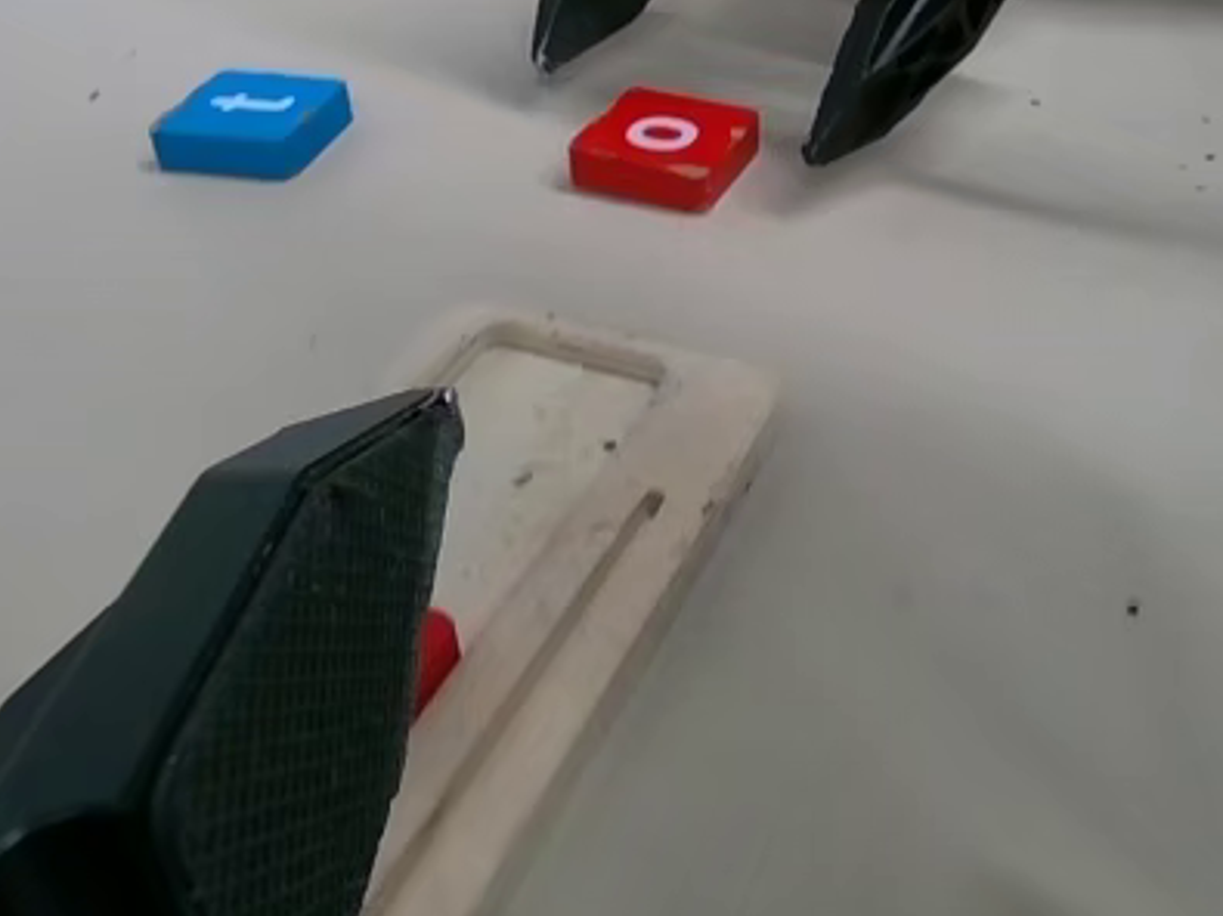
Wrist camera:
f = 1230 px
Prompt: For my lab report, what is the width of the blue block?
A: 0.004 meters
B: 0.018 meters
C: 0.037 meters
D: 0.009 meters
Response: C

Prompt: Estimate how far from the lens the blue block is.
A: 0.242 meters
B: 0.371 meters
Response: A

